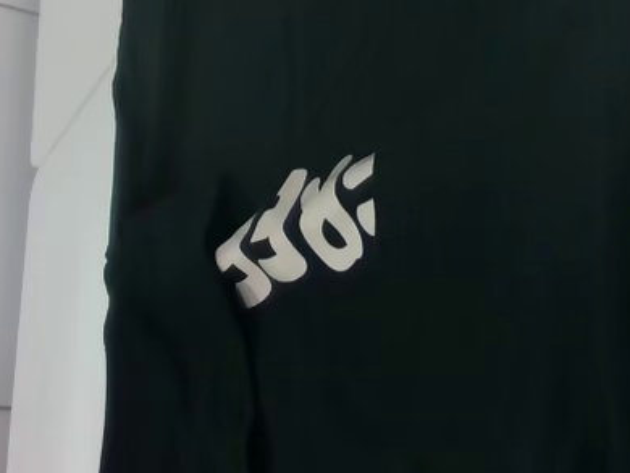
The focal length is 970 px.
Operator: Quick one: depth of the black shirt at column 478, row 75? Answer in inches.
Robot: Somewhere near 12.4 in.
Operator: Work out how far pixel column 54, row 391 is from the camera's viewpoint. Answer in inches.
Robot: That's 29.4 in.
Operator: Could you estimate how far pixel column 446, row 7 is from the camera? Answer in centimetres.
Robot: Maybe 33.6 cm.
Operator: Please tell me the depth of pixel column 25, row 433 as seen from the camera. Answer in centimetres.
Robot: It's about 79.7 cm away.
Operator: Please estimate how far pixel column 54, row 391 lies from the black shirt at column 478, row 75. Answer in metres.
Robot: Close to 0.525 m.
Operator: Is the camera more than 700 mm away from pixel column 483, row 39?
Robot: Nope
